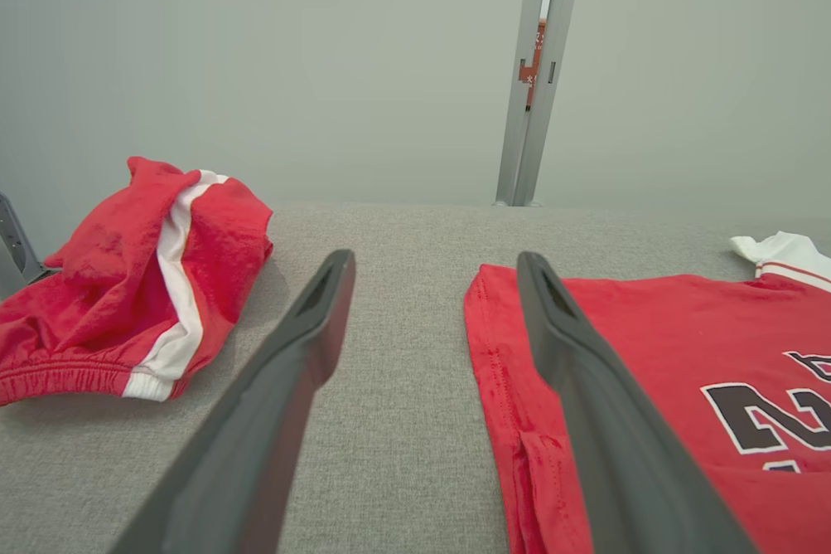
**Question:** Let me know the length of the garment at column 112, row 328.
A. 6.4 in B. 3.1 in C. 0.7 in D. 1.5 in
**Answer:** A.

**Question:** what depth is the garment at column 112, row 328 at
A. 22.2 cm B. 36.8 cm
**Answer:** A.

